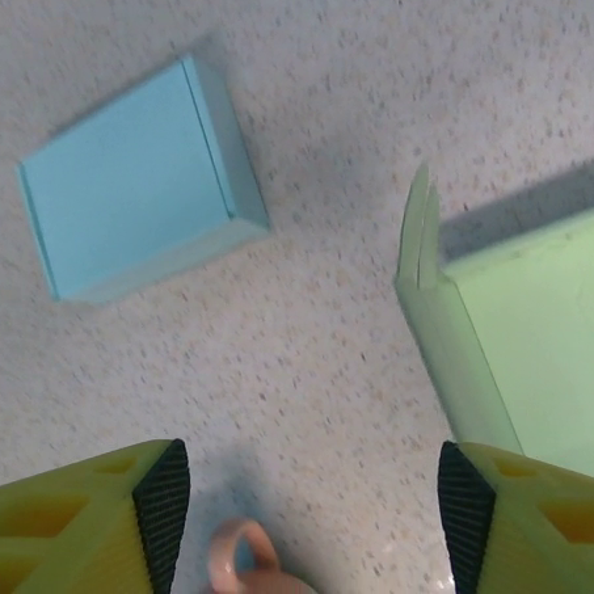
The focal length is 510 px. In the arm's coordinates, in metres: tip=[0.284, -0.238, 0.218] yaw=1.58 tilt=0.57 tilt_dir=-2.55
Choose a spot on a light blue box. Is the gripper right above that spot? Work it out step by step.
Light blue box: pixel (140, 193)
Where the gripper would land: (436, 338)
Error right in the picture ≈ -0.171 m
Error up in the picture ≈ 0.085 m
Picture right, in the arm's axes = (cos(yaw), sin(yaw)) = (cos(1.58), sin(1.58)) = (-0.009, 1.000)
Picture up, in the arm's axes = (-sin(yaw), cos(yaw)) = (-1.000, -0.009)
Move = error right × picture right + error up × picture up = -0.171 × (-0.009, 1.000) + 0.085 × (-1.000, -0.009) = (-0.083, -0.172) m
Goal = tip + move = (0.284, -0.238) + (-0.083, -0.172) = (0.201, -0.410) m
Distance to move = √((-0.083)² + (-0.172)²) = 0.191 m
Lined up (within 0.02 m)? 0.191 ≥ 0.02, so no
